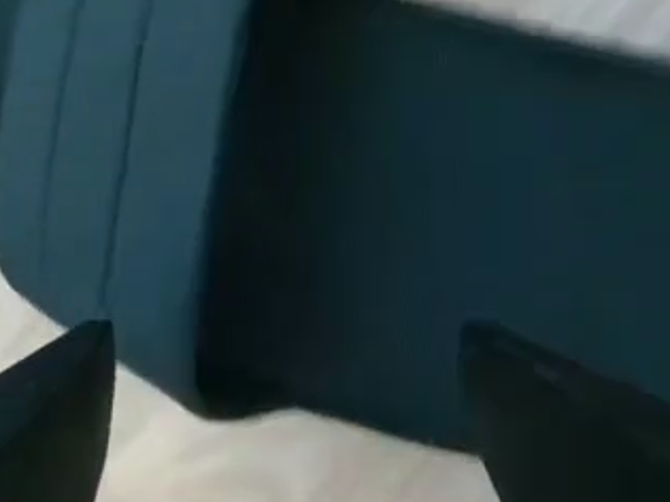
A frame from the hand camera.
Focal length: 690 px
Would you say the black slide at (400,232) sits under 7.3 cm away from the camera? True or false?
False.
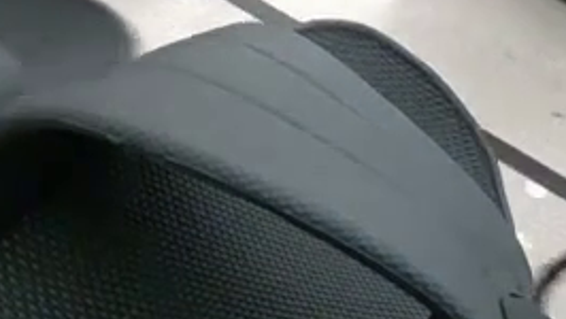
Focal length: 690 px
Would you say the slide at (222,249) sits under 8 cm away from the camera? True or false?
False.
